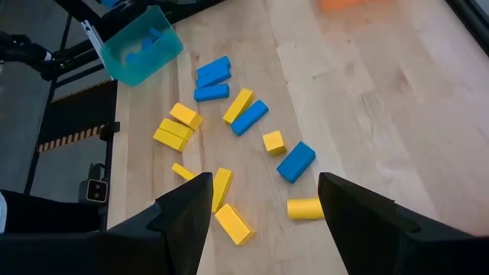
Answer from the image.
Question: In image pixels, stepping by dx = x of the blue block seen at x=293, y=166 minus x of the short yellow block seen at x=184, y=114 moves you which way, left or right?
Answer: right

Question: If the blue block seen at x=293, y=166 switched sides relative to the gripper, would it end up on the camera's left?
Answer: yes

